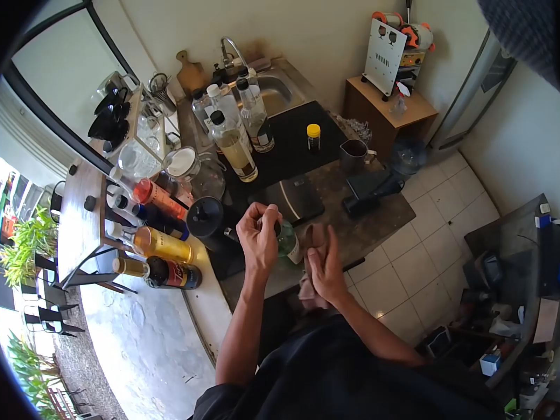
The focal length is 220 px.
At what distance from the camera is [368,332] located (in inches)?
13.56

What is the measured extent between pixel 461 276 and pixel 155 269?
1.74 meters

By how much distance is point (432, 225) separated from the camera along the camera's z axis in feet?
4.13

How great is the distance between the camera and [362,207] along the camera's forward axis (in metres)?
0.57

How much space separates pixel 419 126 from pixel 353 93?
18.90 inches

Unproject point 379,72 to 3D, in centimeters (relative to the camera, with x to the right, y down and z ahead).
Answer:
(54.1, -78.8, 94.1)

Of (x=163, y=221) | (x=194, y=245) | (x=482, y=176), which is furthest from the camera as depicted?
(x=482, y=176)

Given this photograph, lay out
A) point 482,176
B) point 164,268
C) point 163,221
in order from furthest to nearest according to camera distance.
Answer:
point 482,176 > point 163,221 > point 164,268

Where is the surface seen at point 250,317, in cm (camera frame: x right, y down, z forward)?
(-5.2, 17.6, 32.0)

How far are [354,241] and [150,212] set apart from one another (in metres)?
0.54

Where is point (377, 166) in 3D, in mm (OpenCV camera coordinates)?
(311, -142, 632)

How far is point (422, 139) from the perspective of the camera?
1.06m

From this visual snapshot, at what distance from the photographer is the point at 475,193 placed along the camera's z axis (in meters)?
1.24

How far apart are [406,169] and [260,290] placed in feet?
4.54

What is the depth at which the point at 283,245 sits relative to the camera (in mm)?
361

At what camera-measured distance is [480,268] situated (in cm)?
88.8

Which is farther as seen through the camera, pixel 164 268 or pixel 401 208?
pixel 401 208

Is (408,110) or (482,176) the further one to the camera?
(482,176)

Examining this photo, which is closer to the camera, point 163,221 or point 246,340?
point 246,340

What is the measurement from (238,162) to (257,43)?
0.72 metres

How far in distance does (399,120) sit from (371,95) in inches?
9.19

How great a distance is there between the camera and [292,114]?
2.584ft

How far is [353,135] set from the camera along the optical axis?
68.4 cm
